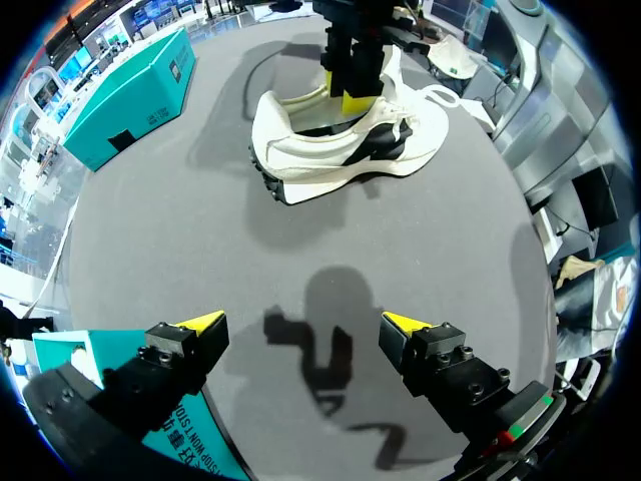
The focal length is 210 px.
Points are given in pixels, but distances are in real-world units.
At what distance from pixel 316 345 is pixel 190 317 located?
0.152 meters

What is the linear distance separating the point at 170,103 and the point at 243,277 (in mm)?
373

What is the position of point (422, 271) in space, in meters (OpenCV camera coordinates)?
(0.128, 0.037, 0.226)

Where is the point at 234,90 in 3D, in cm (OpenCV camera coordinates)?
(-16.1, -30.3, 33.0)

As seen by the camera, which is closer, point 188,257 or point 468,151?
point 188,257

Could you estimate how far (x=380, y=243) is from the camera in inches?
9.33

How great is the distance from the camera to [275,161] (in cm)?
19.2

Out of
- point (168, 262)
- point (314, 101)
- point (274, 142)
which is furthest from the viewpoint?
point (168, 262)

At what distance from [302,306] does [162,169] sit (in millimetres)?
311

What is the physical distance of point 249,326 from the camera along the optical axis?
210 millimetres

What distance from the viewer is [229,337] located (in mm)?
206

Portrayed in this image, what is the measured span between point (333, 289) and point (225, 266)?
0.409 feet

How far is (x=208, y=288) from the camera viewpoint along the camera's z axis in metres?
0.222

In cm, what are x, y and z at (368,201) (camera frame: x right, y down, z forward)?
(6.6, -4.7, 25.2)

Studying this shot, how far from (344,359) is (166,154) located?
1.346 feet

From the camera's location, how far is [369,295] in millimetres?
220

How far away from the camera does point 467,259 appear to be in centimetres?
22.9

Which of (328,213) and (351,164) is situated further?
(328,213)

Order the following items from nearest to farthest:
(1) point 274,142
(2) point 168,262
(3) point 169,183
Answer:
(1) point 274,142
(2) point 168,262
(3) point 169,183

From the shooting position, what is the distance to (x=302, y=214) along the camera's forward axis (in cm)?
24.7

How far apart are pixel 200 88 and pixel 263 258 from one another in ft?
1.437

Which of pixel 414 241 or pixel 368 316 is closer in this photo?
pixel 368 316

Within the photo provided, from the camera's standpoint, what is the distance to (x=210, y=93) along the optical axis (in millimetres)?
333
